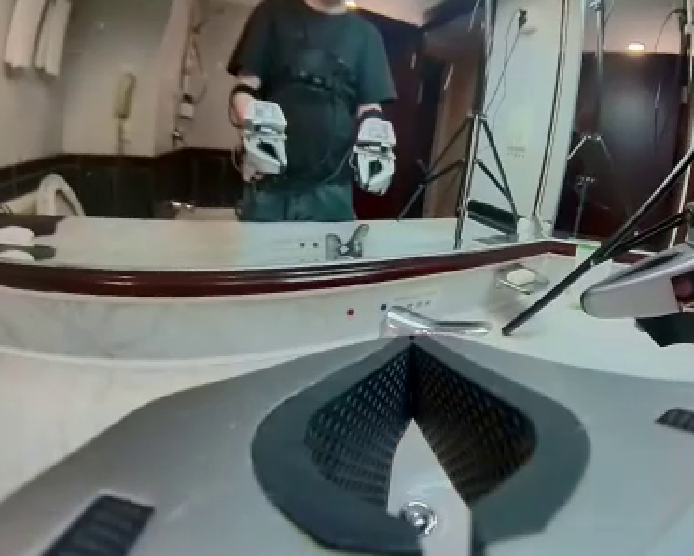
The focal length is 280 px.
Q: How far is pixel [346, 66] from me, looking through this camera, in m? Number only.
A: 0.717
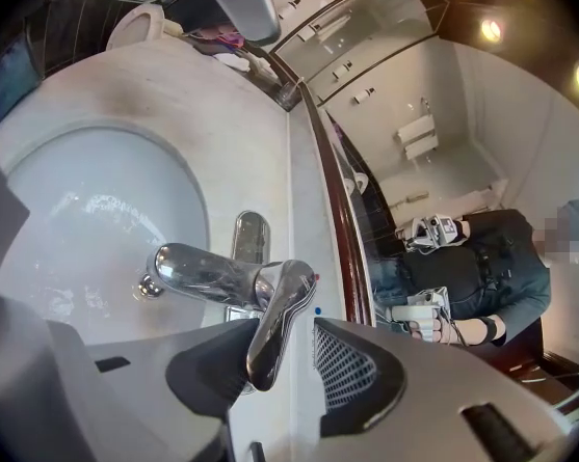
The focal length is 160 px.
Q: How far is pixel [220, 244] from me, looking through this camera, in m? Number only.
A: 0.211
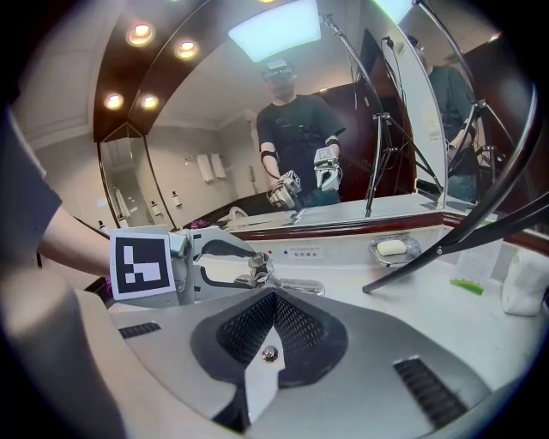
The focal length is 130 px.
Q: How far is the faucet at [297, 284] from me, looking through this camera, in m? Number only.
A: 0.314
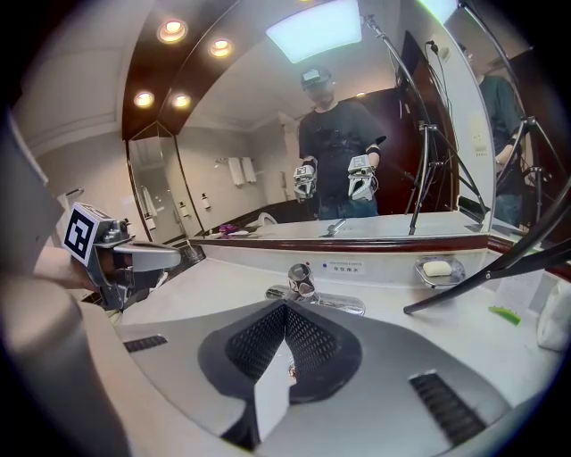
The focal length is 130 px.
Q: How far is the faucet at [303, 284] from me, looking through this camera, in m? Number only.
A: 0.270
